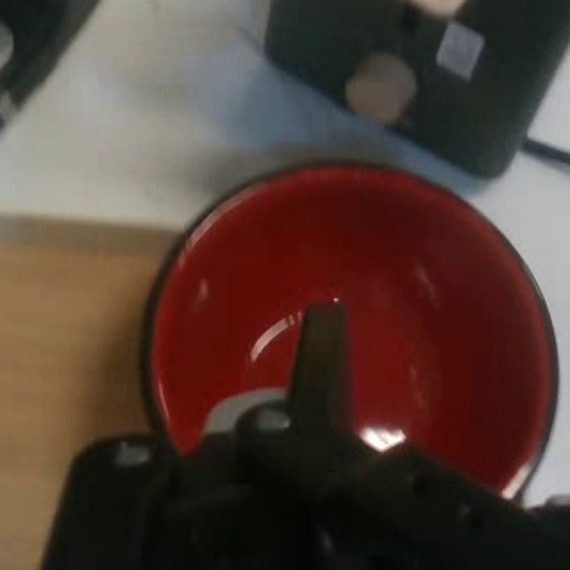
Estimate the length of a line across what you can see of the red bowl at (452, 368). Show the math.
Physical span ≈ 15.1 cm
Edge pixels: (152, 293), (554, 346)
Span in the image = √((554 - 152)² + (346 - 293)²) = 405 px
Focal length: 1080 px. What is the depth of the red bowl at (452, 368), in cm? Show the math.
Distance = focal length × physical span / span in the image = 1080 × 15.1 / 405 = 40.3 cm
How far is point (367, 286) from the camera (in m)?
0.458
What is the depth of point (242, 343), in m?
0.435
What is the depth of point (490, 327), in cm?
43.0
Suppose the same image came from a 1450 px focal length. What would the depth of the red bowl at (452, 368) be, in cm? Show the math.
Distance = focal length × physical span / span in the image = 1450 × 15.1 / 405 = 54.1 cm
